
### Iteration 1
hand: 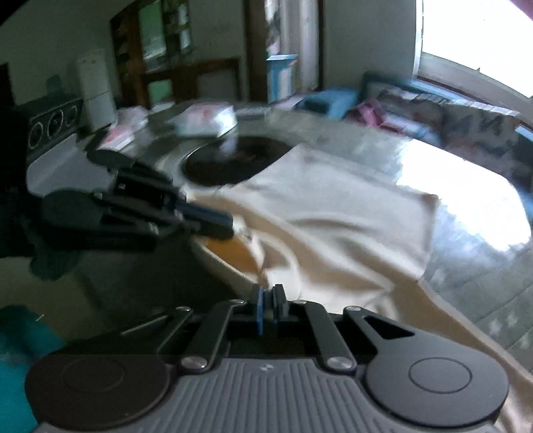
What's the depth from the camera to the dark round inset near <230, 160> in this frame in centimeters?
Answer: 43.6
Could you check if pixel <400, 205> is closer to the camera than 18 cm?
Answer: no
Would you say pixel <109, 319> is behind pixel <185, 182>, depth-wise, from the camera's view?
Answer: no

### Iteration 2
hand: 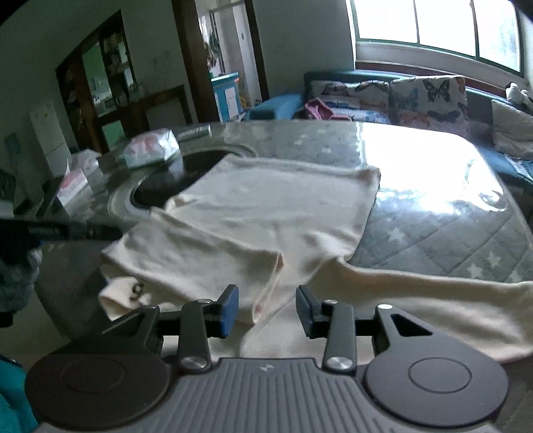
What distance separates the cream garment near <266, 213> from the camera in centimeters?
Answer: 30.8

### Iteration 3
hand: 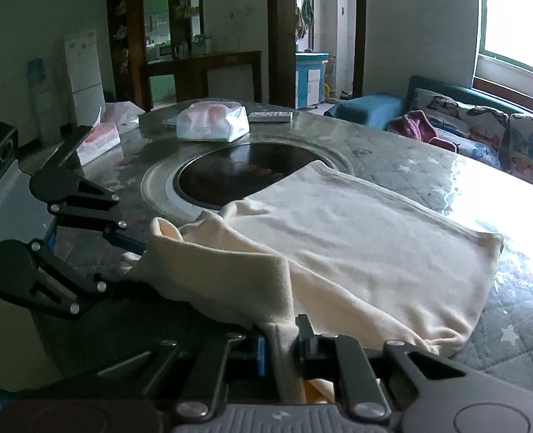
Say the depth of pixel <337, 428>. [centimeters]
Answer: 4.7
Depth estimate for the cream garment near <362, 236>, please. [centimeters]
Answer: 29.9
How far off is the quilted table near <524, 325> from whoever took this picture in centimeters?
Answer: 18.6
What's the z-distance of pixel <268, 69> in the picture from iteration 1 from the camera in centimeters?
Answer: 224.5
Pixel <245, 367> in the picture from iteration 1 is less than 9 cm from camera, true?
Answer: yes
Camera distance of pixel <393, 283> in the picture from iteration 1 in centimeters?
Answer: 22.4
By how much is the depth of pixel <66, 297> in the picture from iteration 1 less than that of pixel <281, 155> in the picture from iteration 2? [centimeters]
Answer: 23.5
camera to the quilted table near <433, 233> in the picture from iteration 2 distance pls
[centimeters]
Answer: 24.2
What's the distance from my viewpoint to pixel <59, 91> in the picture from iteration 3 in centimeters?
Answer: 316.4
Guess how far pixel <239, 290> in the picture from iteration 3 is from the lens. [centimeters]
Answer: 16.2
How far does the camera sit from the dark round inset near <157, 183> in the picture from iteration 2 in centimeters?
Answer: 45.5
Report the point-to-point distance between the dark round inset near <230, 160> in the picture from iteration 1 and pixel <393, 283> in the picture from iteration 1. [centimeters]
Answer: 34.1
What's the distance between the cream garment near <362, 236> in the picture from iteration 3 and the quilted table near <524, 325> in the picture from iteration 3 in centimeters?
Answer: 19.3
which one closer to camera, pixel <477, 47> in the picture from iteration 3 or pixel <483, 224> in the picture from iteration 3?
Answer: pixel <483, 224> in the picture from iteration 3
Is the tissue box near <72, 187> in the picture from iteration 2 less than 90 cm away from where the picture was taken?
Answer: yes
